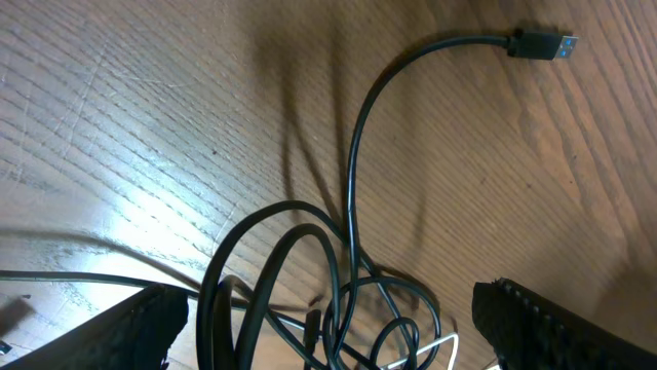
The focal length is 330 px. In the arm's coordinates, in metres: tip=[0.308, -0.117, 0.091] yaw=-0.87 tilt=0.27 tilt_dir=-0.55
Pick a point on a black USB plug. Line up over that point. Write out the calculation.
Black USB plug: pixel (532, 45)
Spot straight below the gripper: (284, 181)
Error right in the picture ~ 0.142 m
Error up in the picture ~ 0.072 m
Picture right, in the arm's axes = (cos(yaw), sin(yaw)) = (cos(-0.87), sin(-0.87)) = (0.645, -0.764)
Picture up, in the arm's axes = (-sin(yaw), cos(yaw)) = (0.764, 0.645)
Move = error right * picture right + error up * picture up = 0.142 * (0.645, -0.764) + 0.072 * (0.764, 0.645) = (0.147, -0.062) m
New position = tip + move = (0.308, -0.117) + (0.147, -0.062) = (0.455, -0.179) m
Length of the move = sqrt(0.147**2 + (-0.062)**2) = 0.160 m
Already lined up (within 0.02 m)? 0.160 >= 0.02, so no
